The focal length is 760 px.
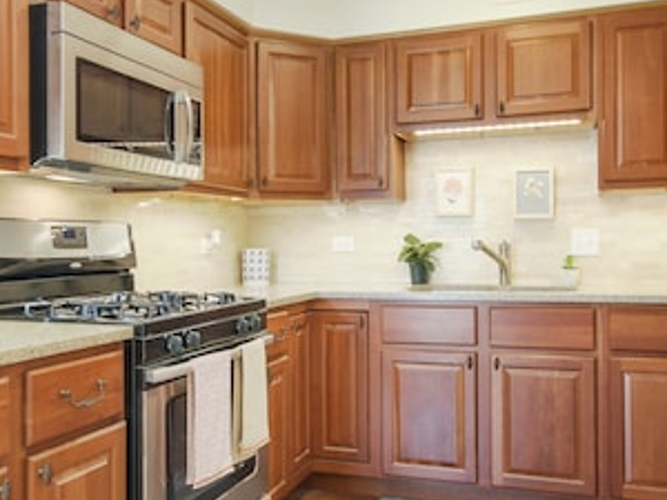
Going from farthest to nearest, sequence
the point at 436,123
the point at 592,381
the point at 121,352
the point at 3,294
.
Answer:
the point at 436,123 > the point at 592,381 > the point at 3,294 > the point at 121,352

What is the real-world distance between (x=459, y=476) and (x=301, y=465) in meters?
0.68

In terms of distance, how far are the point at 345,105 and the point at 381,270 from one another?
0.85 meters

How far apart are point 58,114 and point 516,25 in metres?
2.19

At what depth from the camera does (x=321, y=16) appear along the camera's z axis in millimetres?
3761

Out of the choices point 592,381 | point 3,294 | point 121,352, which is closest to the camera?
point 121,352

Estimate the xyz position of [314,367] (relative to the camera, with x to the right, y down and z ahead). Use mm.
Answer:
(-87, 532, 3383)

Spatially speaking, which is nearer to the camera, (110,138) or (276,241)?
(110,138)

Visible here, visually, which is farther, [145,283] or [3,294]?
[145,283]

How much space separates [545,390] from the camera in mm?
3111

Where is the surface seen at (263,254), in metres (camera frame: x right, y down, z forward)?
(-0.36, 0.03, 3.90)

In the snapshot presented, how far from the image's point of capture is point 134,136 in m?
2.48

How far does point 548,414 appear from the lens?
3.11m

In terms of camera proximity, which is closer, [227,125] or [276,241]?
[227,125]

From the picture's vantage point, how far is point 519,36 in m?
3.49

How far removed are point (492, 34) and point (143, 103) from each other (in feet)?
5.72

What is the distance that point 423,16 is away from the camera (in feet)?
12.0

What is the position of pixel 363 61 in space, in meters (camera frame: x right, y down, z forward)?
(0.14, -0.91, 3.74)

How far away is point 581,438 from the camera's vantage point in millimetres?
3064

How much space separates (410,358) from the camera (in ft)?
10.8

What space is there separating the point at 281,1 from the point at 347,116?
0.62 m

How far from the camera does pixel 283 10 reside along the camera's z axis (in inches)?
144

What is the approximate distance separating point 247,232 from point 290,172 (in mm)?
634
